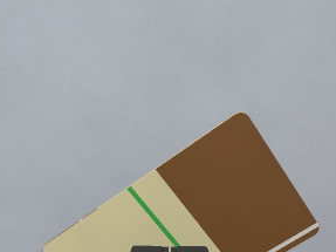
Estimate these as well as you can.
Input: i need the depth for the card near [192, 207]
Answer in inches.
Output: 4in.
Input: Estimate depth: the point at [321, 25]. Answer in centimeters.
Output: 9cm.
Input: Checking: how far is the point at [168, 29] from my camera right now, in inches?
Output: 4in.
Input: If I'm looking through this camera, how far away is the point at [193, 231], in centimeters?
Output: 11cm.
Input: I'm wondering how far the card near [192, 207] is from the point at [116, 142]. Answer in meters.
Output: 0.03m.
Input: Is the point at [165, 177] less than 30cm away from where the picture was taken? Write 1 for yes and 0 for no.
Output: 1
